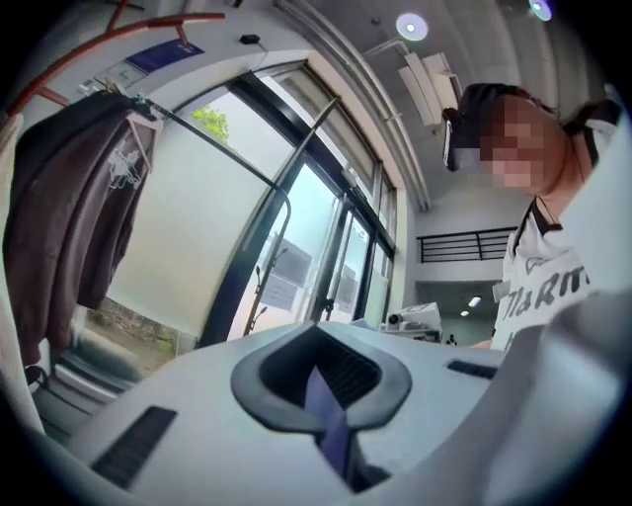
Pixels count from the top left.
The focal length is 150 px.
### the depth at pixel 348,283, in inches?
68.0 in

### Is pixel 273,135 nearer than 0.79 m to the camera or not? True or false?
False

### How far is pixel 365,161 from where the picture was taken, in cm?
279.0 cm

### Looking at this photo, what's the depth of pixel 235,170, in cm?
94.9 cm

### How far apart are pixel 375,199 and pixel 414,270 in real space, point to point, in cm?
201.3 cm

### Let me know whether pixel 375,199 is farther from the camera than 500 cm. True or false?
False

